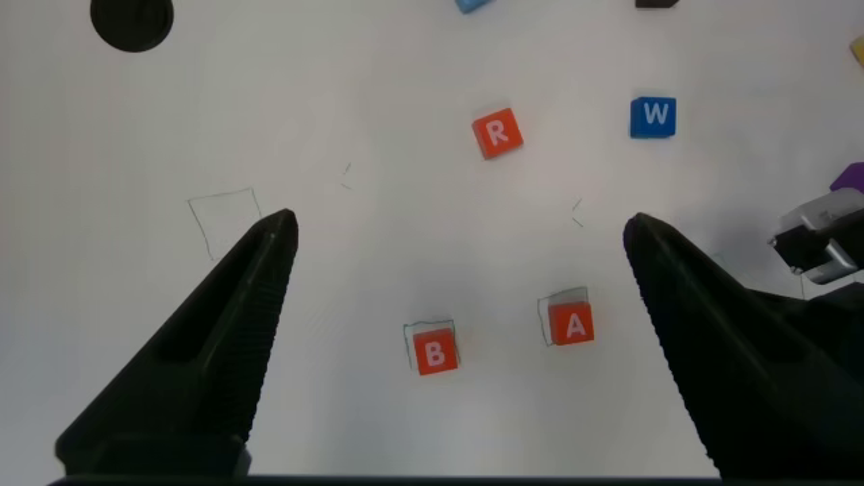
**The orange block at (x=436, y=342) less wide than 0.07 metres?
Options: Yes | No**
Yes

